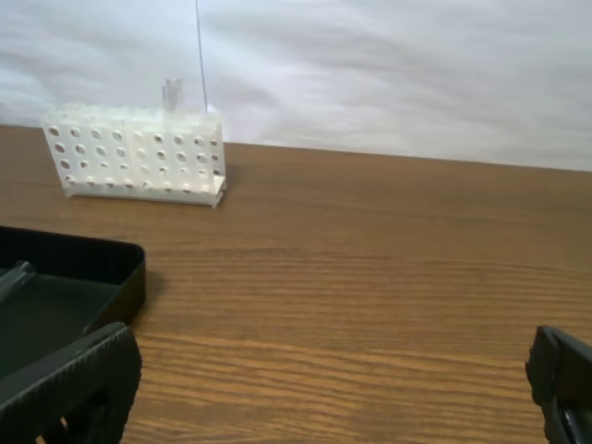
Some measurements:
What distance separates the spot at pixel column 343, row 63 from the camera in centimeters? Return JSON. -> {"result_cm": 56.4}
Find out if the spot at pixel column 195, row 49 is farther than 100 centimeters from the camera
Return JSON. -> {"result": false}
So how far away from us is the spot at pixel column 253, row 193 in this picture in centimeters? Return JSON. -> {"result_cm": 51.3}
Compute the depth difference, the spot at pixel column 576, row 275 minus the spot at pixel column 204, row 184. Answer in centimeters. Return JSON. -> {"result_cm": -8.9}
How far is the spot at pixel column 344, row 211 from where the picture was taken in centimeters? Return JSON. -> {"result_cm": 48.0}
